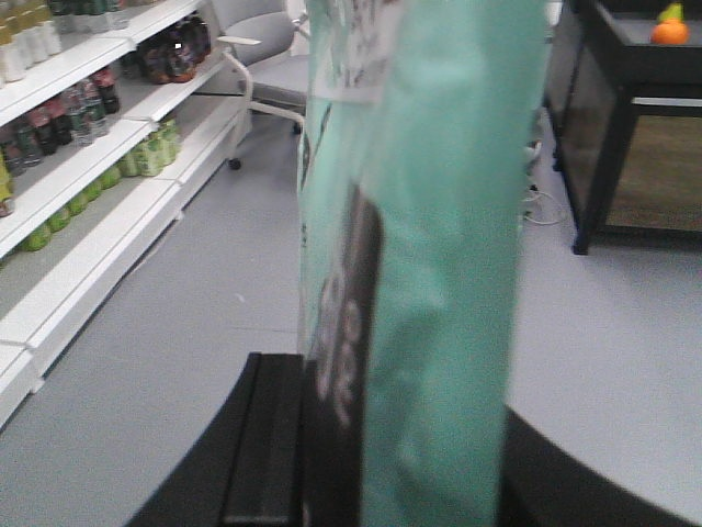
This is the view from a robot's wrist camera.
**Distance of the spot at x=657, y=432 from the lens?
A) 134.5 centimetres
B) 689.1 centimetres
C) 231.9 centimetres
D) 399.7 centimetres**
A

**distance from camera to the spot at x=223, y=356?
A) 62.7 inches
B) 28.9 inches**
A

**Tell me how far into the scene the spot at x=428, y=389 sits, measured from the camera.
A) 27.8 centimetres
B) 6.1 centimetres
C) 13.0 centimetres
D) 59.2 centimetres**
B

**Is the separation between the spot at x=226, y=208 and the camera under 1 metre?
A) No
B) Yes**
A

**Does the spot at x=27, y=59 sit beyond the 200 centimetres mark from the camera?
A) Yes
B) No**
B

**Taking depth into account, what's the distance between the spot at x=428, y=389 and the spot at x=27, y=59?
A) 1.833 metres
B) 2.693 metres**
A

